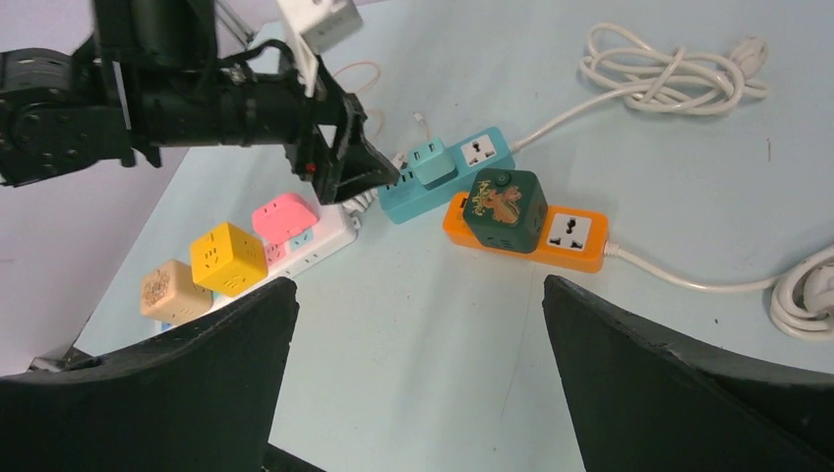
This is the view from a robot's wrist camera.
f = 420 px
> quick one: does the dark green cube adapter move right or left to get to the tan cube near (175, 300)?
Left.
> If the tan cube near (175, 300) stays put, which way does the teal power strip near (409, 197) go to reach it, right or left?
Left.
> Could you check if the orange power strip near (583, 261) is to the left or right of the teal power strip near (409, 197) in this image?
Right.
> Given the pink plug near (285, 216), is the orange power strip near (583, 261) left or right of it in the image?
Right.
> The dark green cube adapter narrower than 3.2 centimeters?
No.
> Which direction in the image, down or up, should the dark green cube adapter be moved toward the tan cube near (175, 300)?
Down.
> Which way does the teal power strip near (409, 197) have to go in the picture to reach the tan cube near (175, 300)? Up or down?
Down.
